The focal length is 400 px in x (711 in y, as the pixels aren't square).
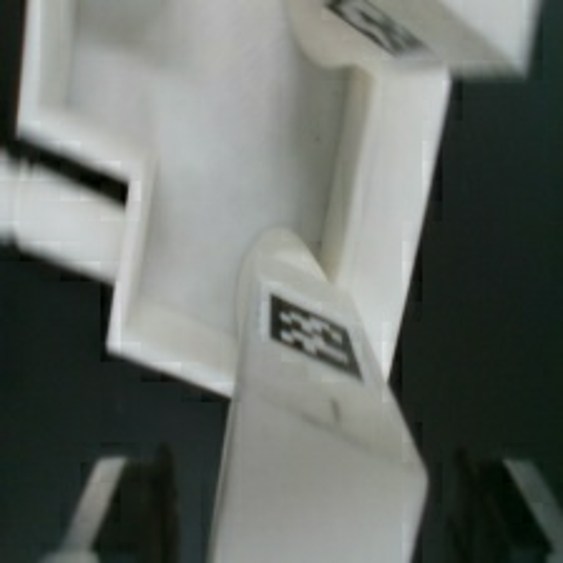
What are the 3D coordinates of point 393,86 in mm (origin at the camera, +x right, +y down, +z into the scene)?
(34, -34, 125)

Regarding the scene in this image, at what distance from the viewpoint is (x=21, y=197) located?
4.84 inches

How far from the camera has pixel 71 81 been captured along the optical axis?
13.5cm

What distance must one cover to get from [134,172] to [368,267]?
75 millimetres

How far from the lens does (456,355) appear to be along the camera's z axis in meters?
0.175

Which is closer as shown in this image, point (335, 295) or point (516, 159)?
point (335, 295)

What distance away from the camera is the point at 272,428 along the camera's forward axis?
0.209ft

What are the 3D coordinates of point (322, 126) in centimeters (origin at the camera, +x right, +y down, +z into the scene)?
(1.4, -3.2, 15.0)

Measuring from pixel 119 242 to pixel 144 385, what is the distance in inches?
1.54

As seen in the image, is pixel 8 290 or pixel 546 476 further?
pixel 546 476

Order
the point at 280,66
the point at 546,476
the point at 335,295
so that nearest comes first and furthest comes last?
the point at 335,295
the point at 280,66
the point at 546,476

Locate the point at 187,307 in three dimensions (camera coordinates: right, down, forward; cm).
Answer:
(-3.7, 0.7, 15.0)

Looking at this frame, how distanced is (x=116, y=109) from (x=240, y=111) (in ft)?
0.139

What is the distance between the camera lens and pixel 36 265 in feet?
0.463

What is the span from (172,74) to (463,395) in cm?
14.4

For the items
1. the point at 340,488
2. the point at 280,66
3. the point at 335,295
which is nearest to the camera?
the point at 340,488

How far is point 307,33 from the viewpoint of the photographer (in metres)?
0.130

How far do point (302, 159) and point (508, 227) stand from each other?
0.092 m

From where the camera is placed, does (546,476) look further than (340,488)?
Yes

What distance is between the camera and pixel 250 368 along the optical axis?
0.069 m

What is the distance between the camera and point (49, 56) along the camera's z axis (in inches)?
4.73

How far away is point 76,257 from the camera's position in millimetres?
126

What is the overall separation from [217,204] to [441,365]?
104 millimetres
